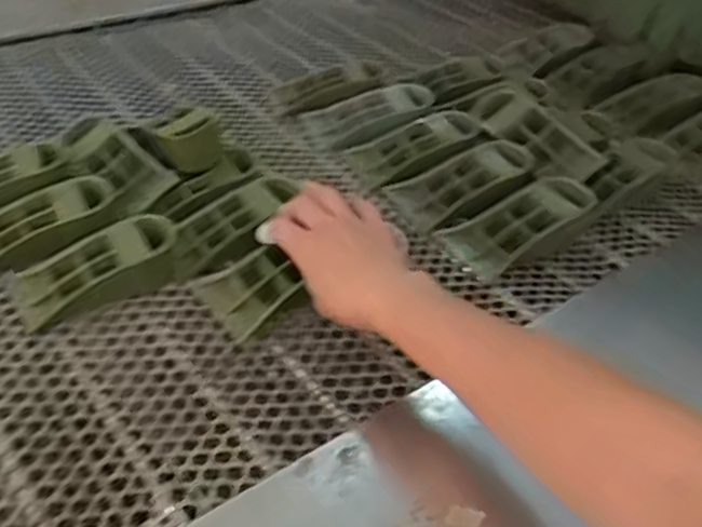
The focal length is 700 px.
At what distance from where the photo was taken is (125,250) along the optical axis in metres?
0.56

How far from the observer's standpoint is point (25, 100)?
0.81 metres

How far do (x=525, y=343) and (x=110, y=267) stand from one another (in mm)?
334

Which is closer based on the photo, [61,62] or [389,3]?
[61,62]

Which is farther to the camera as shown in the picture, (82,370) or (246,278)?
(246,278)

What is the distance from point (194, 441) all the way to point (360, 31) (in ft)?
2.47

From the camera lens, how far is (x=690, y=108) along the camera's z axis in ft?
2.86

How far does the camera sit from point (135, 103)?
0.82 metres

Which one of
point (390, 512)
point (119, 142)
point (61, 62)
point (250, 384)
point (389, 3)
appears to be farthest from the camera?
point (389, 3)

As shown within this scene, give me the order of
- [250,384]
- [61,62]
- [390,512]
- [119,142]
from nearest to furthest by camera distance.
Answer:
[390,512], [250,384], [119,142], [61,62]

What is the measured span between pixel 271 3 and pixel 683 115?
610mm

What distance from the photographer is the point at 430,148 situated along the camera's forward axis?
0.71 metres

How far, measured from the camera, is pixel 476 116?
77.1 centimetres

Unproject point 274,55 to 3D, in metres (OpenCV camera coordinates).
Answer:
(-0.106, -0.291, 0.981)

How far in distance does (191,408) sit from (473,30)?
814 millimetres

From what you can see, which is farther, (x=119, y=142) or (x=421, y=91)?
(x=421, y=91)

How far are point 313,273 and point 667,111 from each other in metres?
0.61

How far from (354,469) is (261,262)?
8.10 inches

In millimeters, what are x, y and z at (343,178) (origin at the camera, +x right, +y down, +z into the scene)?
(-7, -88, 730)

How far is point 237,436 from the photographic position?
0.47 meters

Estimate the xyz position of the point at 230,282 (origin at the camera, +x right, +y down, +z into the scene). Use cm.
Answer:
(-9.7, 1.5, 56.7)

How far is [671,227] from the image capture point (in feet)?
2.26

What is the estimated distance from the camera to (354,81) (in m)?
0.82
